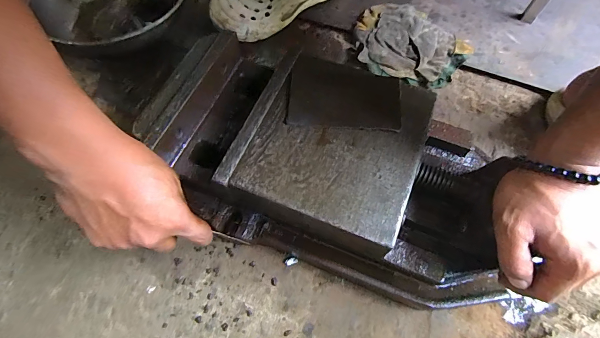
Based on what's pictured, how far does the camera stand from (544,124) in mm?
453

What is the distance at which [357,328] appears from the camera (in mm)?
347

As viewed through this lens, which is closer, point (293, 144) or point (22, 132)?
point (22, 132)

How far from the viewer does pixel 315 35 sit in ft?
1.771

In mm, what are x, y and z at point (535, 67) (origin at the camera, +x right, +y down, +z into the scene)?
(363, -155, 490)

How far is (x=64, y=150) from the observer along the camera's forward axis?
0.725ft

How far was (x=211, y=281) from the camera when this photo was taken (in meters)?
0.372

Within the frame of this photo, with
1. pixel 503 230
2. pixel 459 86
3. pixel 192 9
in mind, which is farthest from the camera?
pixel 192 9

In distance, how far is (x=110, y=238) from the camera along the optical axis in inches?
9.92

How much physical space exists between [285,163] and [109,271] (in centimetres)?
26.2

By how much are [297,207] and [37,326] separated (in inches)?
13.22

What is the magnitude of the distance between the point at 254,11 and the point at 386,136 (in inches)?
12.74

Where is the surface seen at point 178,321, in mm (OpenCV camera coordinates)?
(-135, 170, 355)

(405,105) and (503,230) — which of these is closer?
(503,230)

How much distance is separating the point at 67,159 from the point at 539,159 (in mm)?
350

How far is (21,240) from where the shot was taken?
0.404 m

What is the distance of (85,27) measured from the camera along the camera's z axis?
1.841 ft

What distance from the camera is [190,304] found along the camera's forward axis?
0.361 m

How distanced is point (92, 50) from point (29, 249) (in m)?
0.277

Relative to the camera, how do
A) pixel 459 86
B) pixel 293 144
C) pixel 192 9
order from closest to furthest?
pixel 293 144
pixel 459 86
pixel 192 9

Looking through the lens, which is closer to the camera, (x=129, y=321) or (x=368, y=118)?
(x=368, y=118)

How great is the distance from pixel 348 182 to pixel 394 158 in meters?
0.051

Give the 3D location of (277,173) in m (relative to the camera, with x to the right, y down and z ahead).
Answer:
(-0.021, 0.004, 0.296)
